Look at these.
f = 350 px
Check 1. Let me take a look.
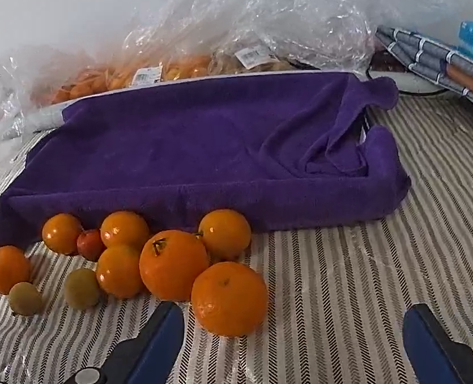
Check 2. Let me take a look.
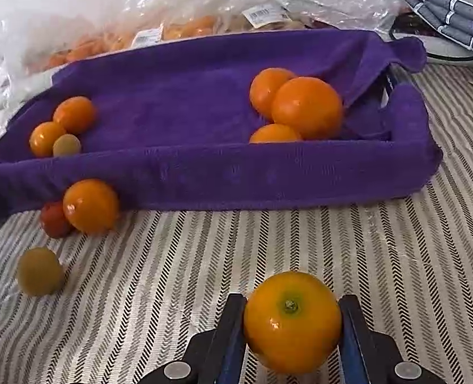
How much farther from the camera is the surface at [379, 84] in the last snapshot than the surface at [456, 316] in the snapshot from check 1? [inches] 2.9 in
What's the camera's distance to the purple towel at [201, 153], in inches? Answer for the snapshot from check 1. 12.9 in
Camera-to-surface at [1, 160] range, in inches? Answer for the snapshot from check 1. 17.1 in
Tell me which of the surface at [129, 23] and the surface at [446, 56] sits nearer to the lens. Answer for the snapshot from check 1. the surface at [446, 56]
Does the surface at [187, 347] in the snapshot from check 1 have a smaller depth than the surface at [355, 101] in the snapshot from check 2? yes
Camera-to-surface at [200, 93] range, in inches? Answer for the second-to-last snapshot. 15.7 in
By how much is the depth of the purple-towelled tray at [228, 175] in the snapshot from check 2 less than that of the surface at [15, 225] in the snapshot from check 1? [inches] 3.4 in
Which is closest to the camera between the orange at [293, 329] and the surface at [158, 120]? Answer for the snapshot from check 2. the orange at [293, 329]
